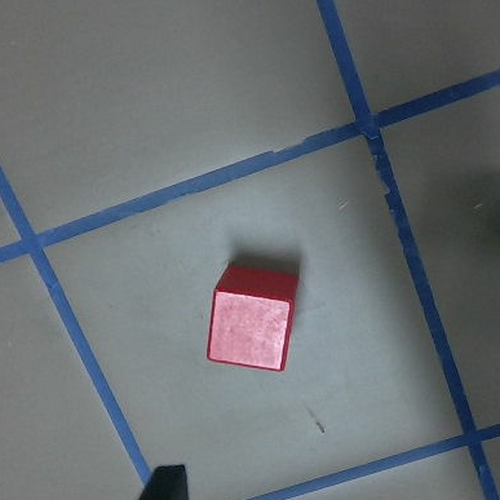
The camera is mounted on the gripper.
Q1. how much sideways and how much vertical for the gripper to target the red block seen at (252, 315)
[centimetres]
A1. 5.4 centimetres left; 0.1 centimetres up

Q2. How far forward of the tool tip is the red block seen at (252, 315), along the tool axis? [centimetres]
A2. about 19.9 centimetres

